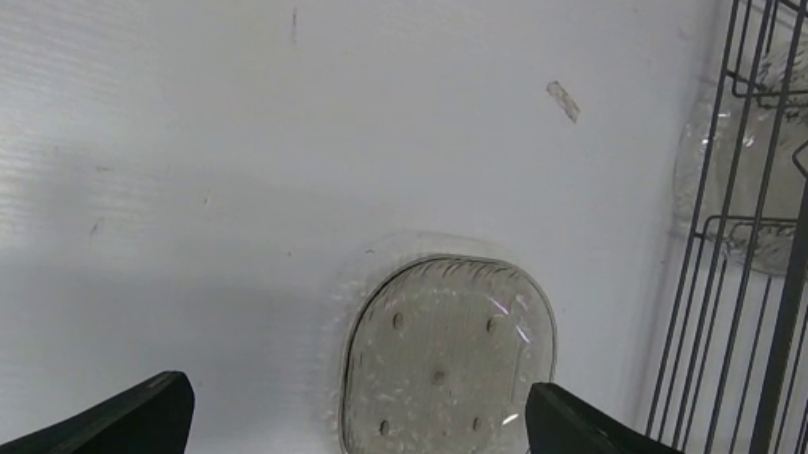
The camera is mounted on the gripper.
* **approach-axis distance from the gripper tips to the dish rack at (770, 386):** 11.1 centimeters
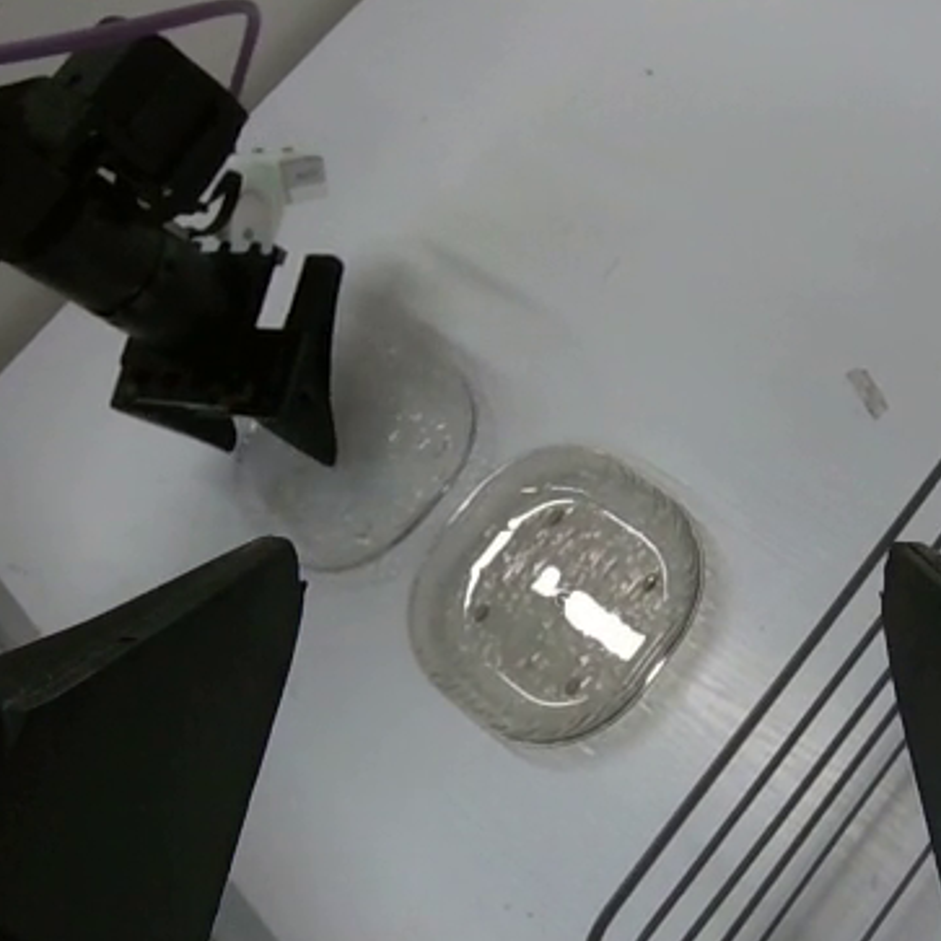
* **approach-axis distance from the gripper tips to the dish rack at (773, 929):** 2.9 centimeters
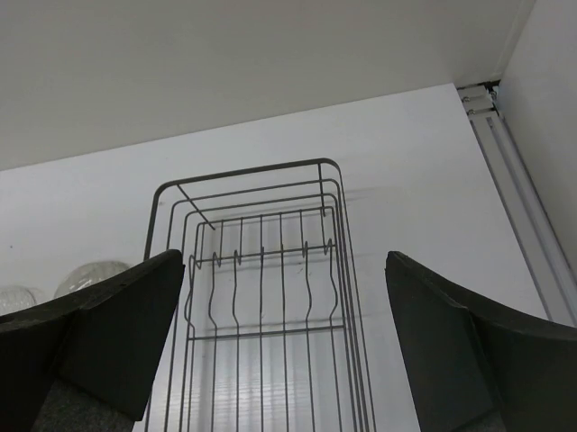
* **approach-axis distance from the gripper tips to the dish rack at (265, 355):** 7.2 centimeters
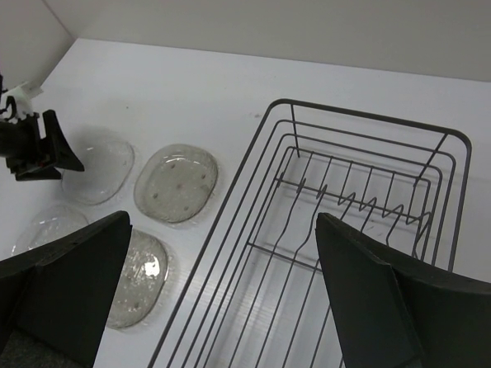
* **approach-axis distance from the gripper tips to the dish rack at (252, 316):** 5.6 centimeters
